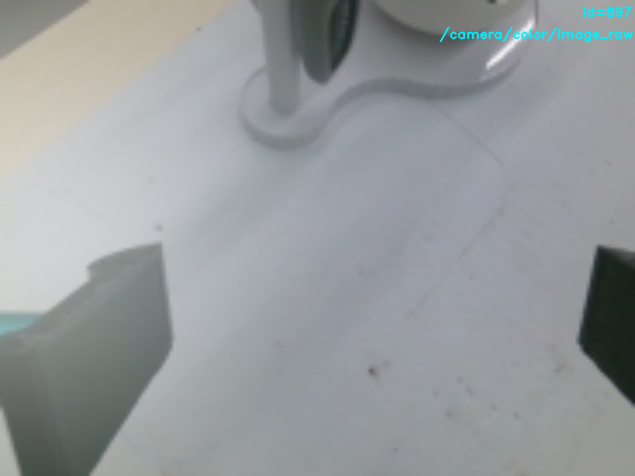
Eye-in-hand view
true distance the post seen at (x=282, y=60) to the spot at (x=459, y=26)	4.7 inches
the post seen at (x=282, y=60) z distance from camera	9.2 inches
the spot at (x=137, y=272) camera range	3.3 inches
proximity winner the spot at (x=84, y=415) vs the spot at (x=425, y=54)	the spot at (x=84, y=415)
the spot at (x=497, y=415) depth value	9.7 inches
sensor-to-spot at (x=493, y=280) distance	10.6 inches
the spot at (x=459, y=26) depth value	10.5 inches
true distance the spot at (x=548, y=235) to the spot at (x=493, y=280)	2.1 inches
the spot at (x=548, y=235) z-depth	11.0 inches
